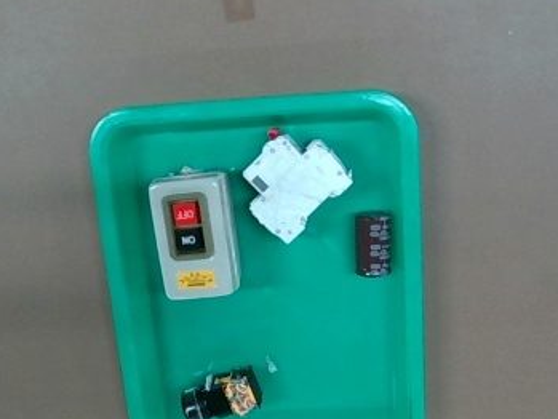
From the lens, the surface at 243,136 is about 517 millimetres away.
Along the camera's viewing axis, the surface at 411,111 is 502 millimetres out.
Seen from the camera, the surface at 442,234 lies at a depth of 519 millimetres.
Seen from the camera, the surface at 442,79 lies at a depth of 495 millimetres.
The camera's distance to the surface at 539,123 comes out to 495 millimetres.
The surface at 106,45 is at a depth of 514 millimetres.
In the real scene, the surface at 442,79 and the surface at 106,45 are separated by 271 millimetres, point to point.
